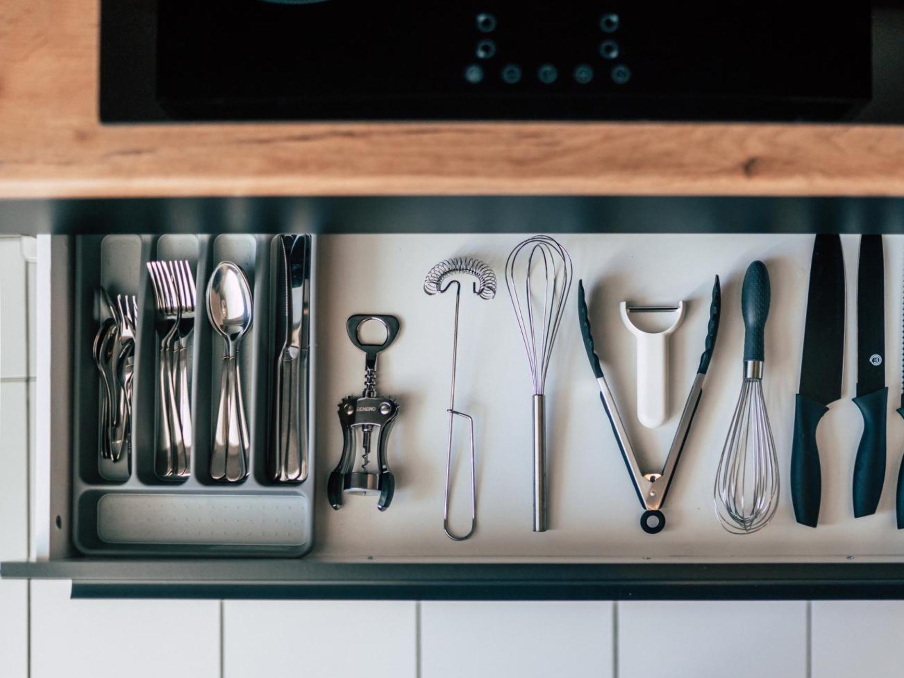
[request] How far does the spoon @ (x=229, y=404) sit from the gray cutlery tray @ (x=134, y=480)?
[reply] Best guess: 104 mm.
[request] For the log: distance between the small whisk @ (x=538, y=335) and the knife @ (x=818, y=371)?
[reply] It's about 258 mm.
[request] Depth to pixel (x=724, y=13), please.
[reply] It's about 640 mm away.
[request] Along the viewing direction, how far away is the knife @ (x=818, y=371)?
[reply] The camera is 892 mm from the knife @ (x=818, y=371).
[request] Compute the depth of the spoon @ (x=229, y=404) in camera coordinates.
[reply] Maybe 893 mm.
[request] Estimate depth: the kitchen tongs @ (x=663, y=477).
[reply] The camera is 887 mm from the kitchen tongs @ (x=663, y=477).
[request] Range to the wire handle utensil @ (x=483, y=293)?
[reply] Somewhere near 903 mm.
